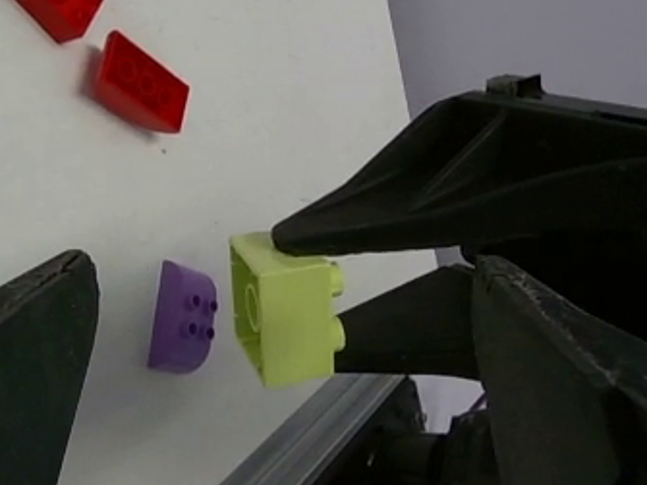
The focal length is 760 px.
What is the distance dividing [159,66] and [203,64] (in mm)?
75

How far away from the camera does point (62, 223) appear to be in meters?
0.39

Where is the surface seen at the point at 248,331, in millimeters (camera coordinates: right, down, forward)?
(-20, 24, 205)

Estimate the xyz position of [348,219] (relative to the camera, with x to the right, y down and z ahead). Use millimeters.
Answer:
(7, -6, 203)

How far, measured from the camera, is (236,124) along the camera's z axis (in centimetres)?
52.3

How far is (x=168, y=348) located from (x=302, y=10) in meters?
0.31

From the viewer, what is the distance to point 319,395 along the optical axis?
60.0 cm

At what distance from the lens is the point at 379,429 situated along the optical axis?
66.1 centimetres

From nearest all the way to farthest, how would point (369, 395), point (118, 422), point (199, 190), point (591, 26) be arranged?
point (118, 422)
point (199, 190)
point (369, 395)
point (591, 26)

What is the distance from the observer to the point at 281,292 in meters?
0.19

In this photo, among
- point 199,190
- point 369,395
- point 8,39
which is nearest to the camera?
point 8,39

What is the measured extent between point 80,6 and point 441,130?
0.23 metres

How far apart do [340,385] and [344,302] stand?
67mm

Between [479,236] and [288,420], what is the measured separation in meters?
0.39

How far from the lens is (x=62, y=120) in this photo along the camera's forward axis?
0.39 m

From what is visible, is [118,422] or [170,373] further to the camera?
[170,373]

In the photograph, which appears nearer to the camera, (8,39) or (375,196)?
(375,196)

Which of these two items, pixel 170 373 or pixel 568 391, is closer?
pixel 568 391

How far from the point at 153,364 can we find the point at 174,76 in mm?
166

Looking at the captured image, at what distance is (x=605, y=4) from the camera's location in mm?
726

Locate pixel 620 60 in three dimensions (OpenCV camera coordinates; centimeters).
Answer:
(29.2, -17.8, 73.6)

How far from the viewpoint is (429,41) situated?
81.3 cm

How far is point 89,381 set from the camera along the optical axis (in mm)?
399
